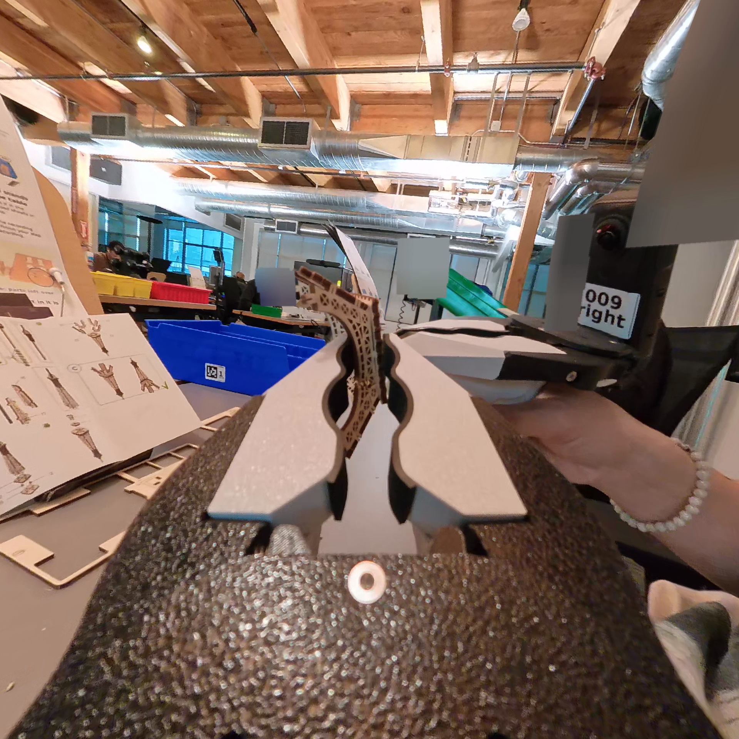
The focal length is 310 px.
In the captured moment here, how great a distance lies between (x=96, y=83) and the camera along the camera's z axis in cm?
431.2

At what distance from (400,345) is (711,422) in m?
4.119

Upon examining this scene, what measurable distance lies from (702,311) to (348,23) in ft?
14.278

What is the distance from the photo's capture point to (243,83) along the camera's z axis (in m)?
3.779

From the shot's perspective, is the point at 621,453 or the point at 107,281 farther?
the point at 107,281

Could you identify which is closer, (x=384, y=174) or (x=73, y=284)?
(x=73, y=284)

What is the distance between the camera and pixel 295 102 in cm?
414.4

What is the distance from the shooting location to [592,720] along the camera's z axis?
38mm

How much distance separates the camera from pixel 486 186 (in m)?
3.892

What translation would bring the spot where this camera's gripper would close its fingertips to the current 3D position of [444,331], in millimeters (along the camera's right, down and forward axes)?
(43, -7, 27)

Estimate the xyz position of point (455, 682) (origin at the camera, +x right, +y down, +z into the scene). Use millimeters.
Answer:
(11, 41, 40)

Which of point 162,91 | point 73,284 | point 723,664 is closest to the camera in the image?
point 723,664

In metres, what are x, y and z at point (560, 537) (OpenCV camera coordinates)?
(0.037, 0.033, 0.060)

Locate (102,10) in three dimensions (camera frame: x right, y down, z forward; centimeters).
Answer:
(-274.3, -368.7, 318.2)

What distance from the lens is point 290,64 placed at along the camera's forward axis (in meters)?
3.465

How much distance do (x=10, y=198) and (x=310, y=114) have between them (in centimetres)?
508.4

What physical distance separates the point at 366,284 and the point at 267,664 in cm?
138.5

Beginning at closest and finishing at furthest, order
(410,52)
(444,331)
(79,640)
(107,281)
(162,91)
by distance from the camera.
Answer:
(79,640) → (444,331) → (107,281) → (410,52) → (162,91)

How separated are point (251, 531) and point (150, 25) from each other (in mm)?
4593

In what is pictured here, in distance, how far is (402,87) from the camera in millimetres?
3575

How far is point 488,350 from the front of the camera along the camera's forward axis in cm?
15.4

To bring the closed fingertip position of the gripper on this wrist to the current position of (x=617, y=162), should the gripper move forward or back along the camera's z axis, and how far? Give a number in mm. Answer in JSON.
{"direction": "forward", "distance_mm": 2650}

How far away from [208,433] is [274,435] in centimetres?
36.8

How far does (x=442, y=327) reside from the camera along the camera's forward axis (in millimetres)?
180

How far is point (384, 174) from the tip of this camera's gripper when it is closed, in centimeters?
512.4

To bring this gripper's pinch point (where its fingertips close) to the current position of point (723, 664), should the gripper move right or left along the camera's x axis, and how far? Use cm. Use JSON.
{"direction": "right", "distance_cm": 22.8}

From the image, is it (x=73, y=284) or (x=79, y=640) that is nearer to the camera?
(x=79, y=640)
